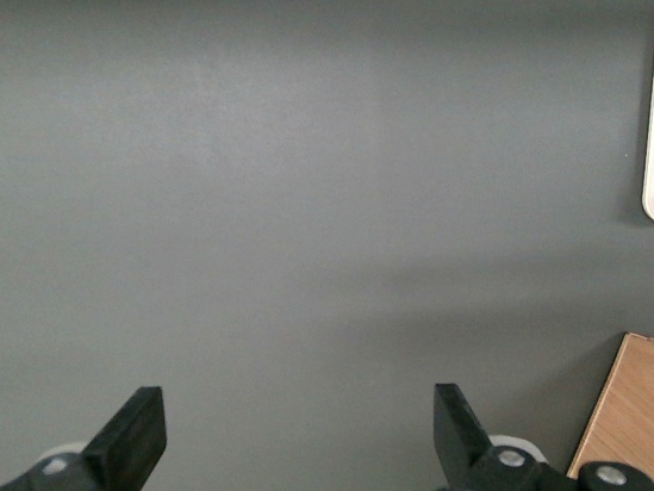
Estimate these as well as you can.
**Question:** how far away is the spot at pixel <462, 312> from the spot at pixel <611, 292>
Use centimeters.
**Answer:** around 19 cm

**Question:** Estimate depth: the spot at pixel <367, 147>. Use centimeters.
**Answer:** around 56 cm

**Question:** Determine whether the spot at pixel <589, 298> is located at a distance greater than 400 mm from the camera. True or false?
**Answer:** true

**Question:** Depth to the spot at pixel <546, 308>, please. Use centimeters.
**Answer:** around 59 cm

